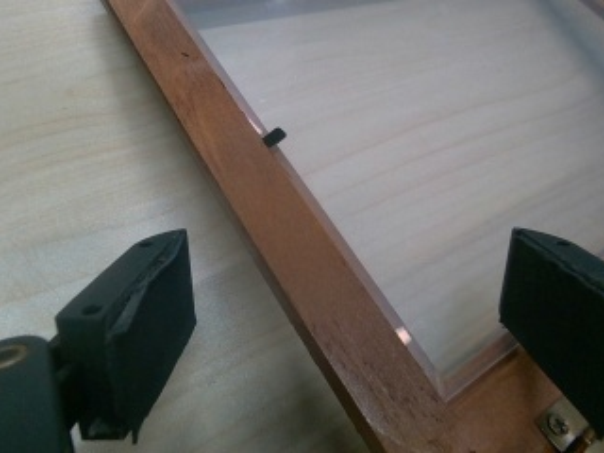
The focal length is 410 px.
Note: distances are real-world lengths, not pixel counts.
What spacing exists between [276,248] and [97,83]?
100 millimetres

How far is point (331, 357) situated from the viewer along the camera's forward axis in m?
0.08

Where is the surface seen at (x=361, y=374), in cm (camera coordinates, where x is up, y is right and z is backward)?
(-2.8, 1.1, -7.6)

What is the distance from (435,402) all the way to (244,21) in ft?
0.53

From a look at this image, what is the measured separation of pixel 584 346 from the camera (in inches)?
2.73

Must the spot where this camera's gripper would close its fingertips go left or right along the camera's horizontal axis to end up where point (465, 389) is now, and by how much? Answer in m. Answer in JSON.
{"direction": "right", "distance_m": 0.021}

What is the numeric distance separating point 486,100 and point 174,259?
0.17 metres

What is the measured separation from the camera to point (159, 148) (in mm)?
137

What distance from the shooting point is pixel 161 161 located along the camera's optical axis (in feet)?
0.45

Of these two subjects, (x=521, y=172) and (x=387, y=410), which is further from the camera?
(x=521, y=172)

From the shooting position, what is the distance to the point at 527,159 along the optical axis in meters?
0.19

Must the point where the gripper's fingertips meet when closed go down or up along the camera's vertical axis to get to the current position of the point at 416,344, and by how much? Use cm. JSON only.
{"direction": "down", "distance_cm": 3.0}

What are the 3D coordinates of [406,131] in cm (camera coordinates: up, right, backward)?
(4.1, 4.5, -17.3)

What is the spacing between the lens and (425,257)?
0.495 ft

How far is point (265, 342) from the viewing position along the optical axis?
12.3cm

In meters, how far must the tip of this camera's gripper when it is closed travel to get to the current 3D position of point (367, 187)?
0.05

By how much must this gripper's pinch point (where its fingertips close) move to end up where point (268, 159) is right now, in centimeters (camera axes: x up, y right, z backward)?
(2.2, -1.9, 1.5)

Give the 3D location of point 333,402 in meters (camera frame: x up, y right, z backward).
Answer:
(-0.053, 0.009, -0.121)

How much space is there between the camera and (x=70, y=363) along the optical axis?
0.06 metres

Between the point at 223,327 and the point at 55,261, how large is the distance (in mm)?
51

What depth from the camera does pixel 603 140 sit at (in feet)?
0.69

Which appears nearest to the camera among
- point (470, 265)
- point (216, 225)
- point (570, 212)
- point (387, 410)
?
point (387, 410)

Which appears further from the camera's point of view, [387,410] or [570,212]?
[570,212]

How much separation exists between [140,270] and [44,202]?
6.7 cm

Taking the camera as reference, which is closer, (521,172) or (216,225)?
(216,225)

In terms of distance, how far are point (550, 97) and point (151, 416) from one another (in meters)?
0.23

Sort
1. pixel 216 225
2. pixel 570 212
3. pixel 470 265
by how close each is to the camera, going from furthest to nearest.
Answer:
pixel 570 212 > pixel 470 265 > pixel 216 225
